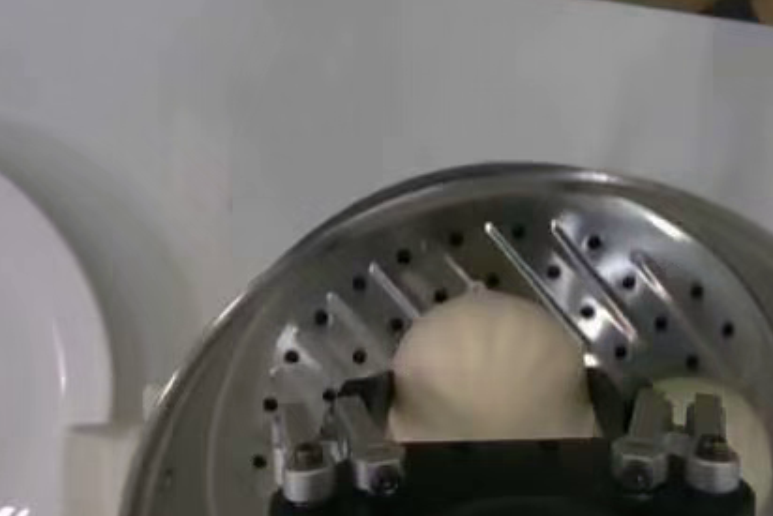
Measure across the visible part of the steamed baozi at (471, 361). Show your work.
Real size ≈ 7.2 cm
Edges: (393, 364), (580, 359)
Size in the image = √((580 - 393)² + (364 - 359)²) = 187 px
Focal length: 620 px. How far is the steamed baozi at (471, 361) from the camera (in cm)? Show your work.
Distance from the camera = focal length · real size / size in the image = 620 · 7.2 / 187 = 23.9 cm
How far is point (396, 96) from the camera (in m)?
0.407
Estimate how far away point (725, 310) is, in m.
0.288
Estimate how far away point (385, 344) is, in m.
0.283
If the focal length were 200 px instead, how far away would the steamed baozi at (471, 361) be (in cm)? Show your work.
Distance from the camera = focal length · real size / size in the image = 200 · 7.2 / 187 = 7.7 cm
